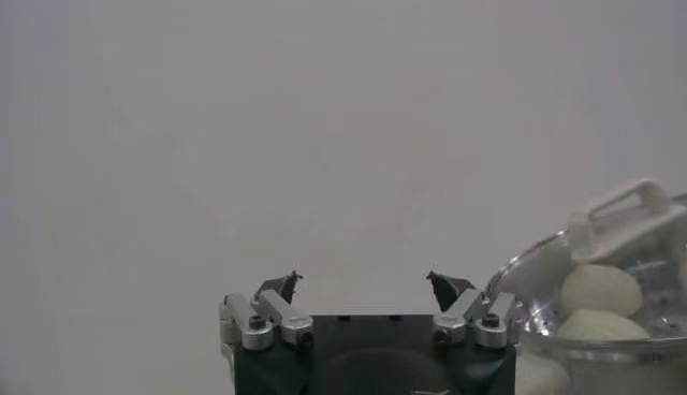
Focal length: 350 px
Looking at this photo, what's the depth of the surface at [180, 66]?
around 62 cm
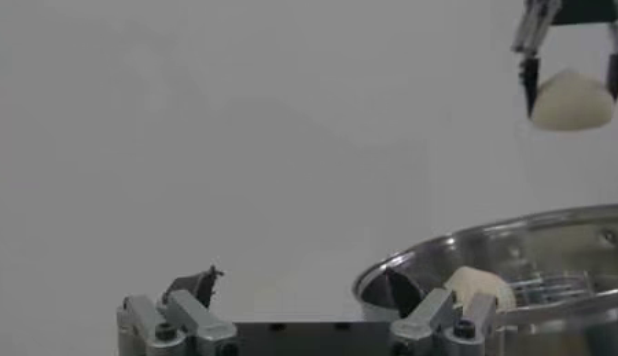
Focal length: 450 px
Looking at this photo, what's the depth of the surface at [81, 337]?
around 63 cm
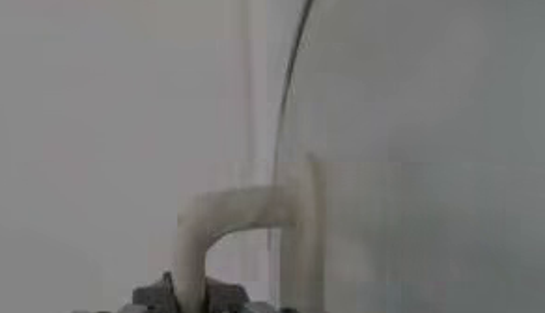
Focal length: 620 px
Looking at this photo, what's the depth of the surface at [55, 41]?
around 52 cm
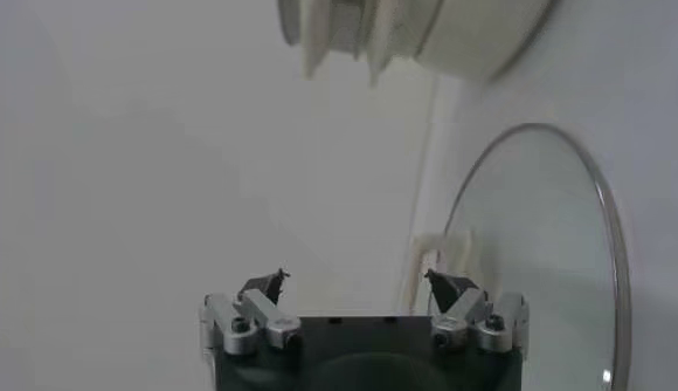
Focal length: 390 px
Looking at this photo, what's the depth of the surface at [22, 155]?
around 61 cm
